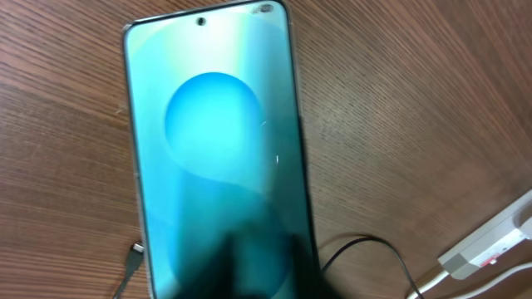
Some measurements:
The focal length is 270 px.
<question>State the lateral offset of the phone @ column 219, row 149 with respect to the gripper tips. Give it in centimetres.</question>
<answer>1.7 cm to the left</answer>
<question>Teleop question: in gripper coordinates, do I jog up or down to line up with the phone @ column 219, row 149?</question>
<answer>up</answer>
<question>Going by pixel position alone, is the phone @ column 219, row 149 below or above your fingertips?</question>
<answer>above</answer>
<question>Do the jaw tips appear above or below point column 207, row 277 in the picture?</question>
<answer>above</answer>
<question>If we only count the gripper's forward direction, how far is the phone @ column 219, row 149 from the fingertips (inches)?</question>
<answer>0.8 in</answer>
